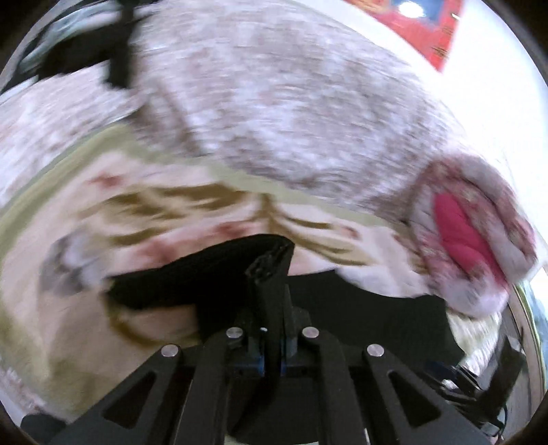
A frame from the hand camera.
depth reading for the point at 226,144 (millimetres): 435
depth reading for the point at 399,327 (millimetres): 268
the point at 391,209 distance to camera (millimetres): 604
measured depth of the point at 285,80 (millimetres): 387
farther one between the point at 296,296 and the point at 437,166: point at 437,166
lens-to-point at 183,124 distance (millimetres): 382
